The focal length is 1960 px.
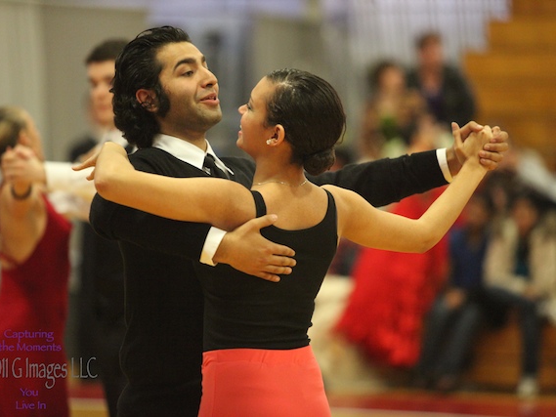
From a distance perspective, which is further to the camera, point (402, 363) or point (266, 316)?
point (402, 363)

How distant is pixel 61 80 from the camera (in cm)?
1482

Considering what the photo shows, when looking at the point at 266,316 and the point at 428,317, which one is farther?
the point at 428,317

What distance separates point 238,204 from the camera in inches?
183

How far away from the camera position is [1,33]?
1330 cm

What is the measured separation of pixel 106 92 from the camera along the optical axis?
313 inches

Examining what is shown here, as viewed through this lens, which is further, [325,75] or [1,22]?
[325,75]

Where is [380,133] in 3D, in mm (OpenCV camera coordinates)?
(827, -606, 15767)

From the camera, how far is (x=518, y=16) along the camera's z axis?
1982 cm

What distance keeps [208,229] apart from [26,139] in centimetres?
291

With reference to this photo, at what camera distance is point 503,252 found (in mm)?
14081

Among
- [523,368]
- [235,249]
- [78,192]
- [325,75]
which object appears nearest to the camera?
[235,249]

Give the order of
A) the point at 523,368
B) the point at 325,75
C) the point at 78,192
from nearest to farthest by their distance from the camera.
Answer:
1. the point at 78,192
2. the point at 523,368
3. the point at 325,75

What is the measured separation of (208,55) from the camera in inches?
712

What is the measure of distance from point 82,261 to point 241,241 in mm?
5731

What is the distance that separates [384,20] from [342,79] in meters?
0.97

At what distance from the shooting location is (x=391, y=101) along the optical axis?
16236 millimetres

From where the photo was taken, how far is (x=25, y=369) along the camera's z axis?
7194mm

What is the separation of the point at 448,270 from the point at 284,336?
956 centimetres

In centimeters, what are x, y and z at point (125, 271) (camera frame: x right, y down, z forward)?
(-42, 18, 541)

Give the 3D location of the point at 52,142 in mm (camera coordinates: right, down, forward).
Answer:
(-1729, -509, 14981)

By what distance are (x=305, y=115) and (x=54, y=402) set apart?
2.91 m

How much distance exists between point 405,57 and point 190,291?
15.1 meters
